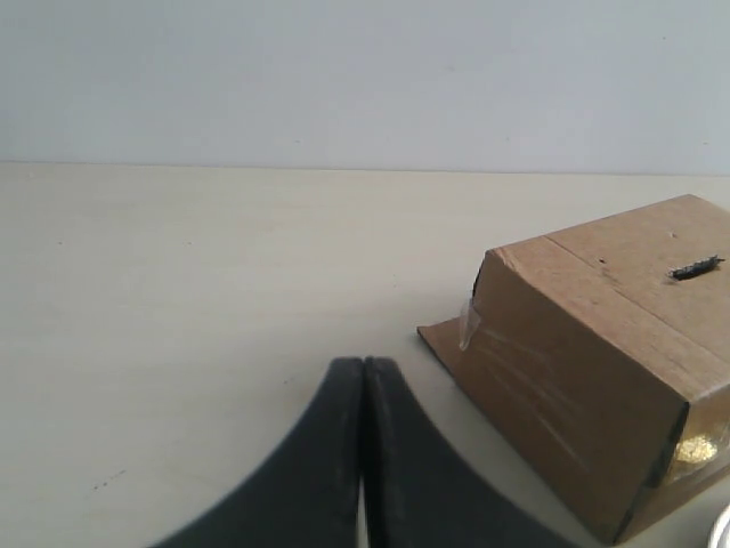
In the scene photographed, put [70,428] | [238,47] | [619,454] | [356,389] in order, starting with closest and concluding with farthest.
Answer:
1. [356,389]
2. [619,454]
3. [70,428]
4. [238,47]

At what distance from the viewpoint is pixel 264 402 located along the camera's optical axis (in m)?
0.361

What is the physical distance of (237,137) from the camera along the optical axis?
26.13 inches

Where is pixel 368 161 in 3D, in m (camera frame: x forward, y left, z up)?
(0.694, -0.008, 0.107)

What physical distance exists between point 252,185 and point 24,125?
0.862 ft

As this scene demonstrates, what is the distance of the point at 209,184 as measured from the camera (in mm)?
640

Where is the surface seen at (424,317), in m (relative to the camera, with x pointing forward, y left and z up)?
(0.444, -0.049, -0.055)

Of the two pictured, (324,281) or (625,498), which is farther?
(324,281)

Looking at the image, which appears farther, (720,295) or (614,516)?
(720,295)

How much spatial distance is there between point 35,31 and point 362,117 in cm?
34.9

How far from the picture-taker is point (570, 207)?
63.3 centimetres

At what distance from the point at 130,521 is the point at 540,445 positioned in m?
0.221

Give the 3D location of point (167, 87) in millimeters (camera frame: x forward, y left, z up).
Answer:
(623, 216, 177)

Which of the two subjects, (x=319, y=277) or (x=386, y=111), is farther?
(x=386, y=111)

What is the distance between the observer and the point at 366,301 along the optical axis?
0.459m

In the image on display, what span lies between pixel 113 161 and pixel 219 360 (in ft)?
1.266

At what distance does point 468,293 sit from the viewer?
1.562 feet

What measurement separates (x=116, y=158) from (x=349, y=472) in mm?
674

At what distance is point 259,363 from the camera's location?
0.391 metres

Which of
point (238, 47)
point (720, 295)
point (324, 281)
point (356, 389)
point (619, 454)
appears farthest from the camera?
point (238, 47)

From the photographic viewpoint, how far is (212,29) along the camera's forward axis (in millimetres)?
590

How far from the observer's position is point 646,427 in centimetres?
25.4

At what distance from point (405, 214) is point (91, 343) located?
32.6 cm
